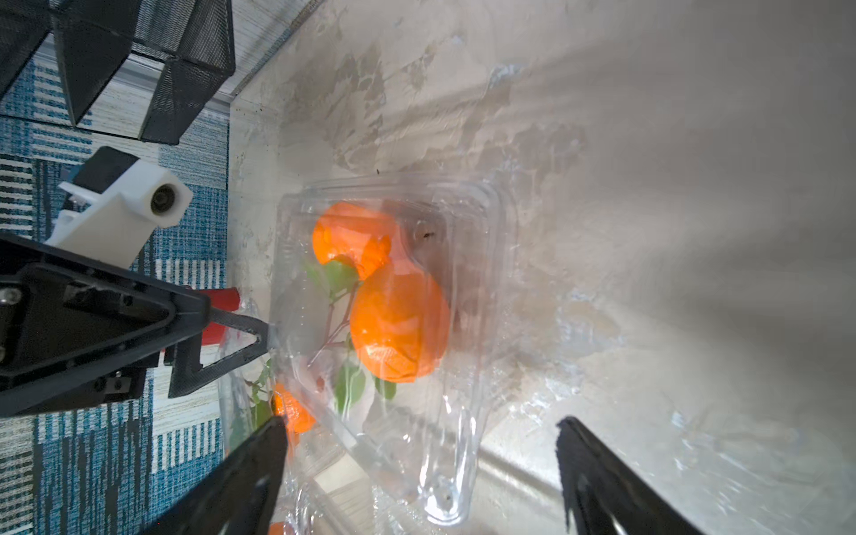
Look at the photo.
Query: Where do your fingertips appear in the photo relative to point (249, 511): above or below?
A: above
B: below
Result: A
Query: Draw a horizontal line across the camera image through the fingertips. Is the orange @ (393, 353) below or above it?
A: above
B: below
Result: A
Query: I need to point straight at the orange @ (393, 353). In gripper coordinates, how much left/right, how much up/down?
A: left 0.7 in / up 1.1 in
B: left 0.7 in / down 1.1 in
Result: B
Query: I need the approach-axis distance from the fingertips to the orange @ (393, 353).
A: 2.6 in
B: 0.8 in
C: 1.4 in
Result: A
